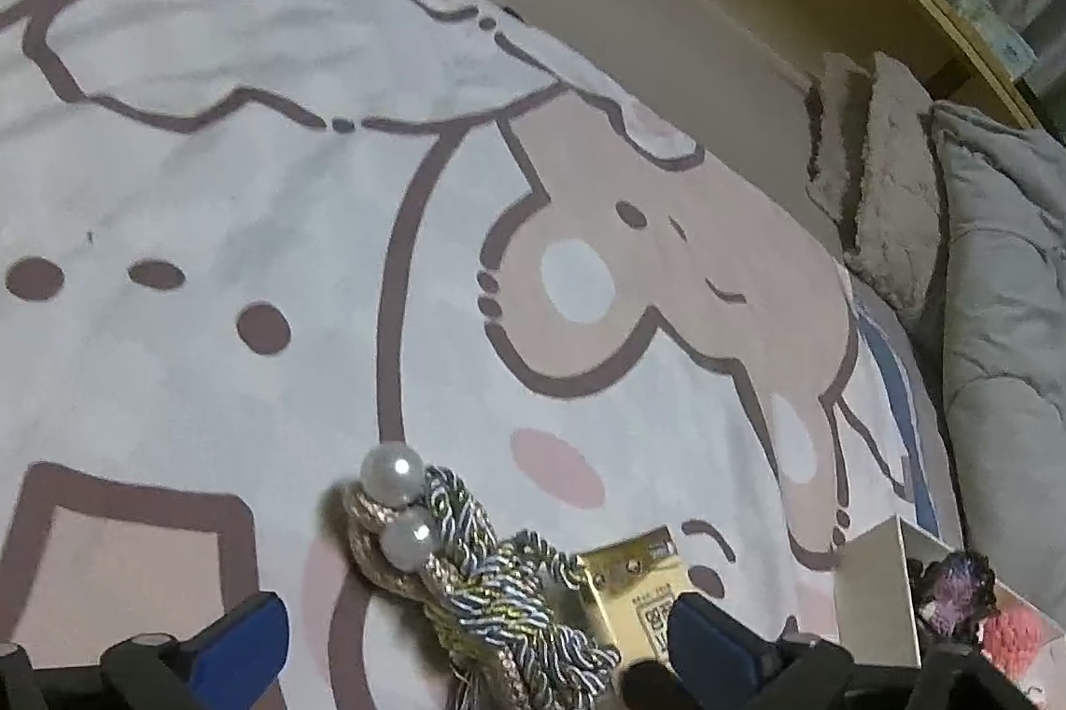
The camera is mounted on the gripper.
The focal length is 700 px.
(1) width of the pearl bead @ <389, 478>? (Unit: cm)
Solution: 1.9 centimetres
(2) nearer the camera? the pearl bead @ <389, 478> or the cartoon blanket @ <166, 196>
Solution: the pearl bead
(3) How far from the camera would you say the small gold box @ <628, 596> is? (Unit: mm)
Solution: 225 millimetres
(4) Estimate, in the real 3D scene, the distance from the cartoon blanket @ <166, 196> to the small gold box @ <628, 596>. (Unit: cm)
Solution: 22.0 centimetres
